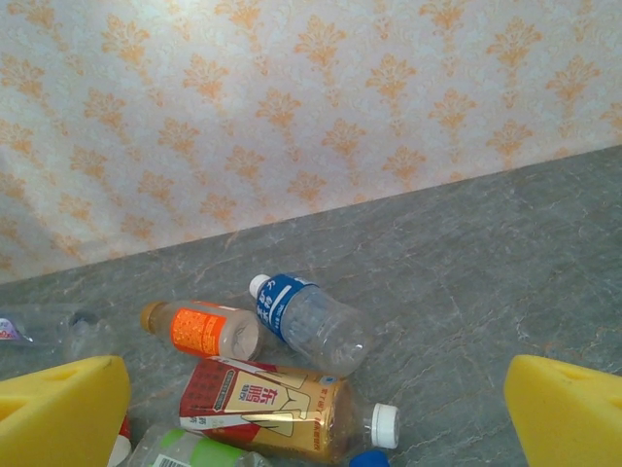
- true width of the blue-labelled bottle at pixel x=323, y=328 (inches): 2.4
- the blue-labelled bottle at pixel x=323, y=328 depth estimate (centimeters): 33.4
